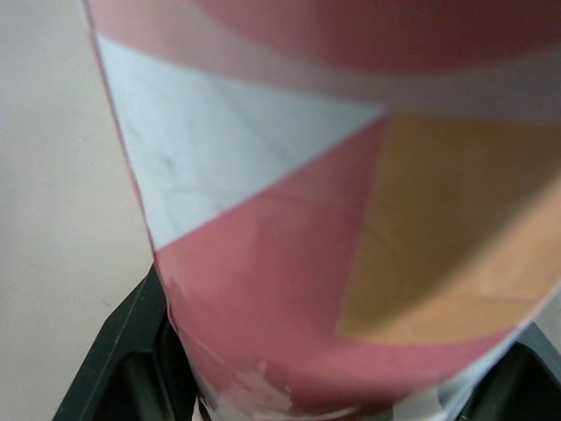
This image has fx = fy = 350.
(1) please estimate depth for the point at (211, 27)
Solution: Estimated at 4.7cm.
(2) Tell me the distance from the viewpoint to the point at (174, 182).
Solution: Roughly 5.1cm from the viewpoint.
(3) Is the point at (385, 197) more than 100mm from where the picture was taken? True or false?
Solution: False
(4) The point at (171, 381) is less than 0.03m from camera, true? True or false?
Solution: False
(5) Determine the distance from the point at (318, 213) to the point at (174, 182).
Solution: Around 2.2cm, point to point.
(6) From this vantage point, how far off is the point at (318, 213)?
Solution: Close to 4.6cm.
